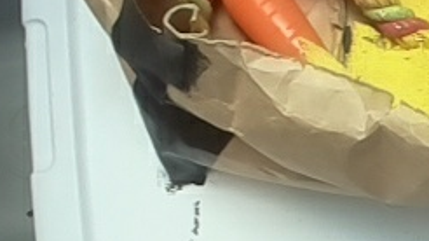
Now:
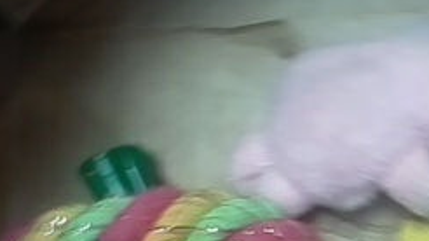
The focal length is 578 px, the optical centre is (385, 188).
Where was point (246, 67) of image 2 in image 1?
out of view
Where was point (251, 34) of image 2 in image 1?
out of view
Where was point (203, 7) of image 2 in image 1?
out of view
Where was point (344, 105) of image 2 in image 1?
out of view
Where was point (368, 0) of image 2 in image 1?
out of view
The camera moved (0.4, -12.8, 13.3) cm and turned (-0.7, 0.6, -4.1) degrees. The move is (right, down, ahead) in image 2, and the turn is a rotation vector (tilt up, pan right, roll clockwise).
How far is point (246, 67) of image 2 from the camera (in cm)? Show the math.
Same point in image 1: out of view, so can't triangulate
Depth by eye ≈ 16.9 cm
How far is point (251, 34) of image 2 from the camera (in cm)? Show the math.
Same point in image 1: out of view, so can't triangulate
Depth by eye ≈ 16.9 cm
